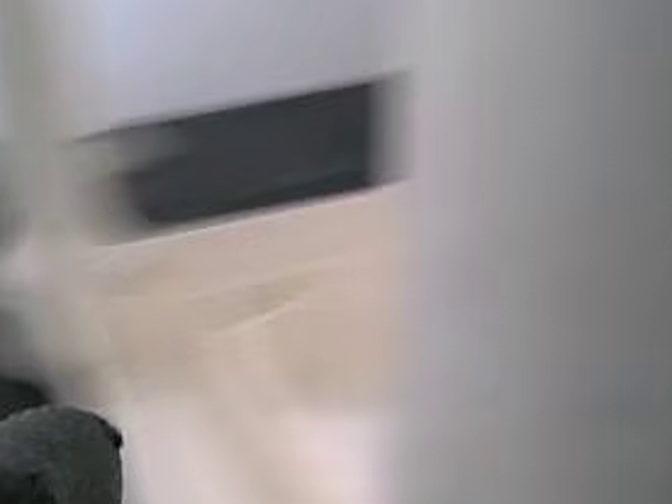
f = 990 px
lens-to-point (590, 205) distance: 11 centimetres.
viewer distance to point (670, 405): 11 centimetres.
point (670, 325) to point (670, 405) straight line: 1 centimetre.
point (626, 49) depth value: 10 centimetres.
estimated depth of point (670, 325): 11 centimetres.
distance from camera to point (626, 376): 11 centimetres.
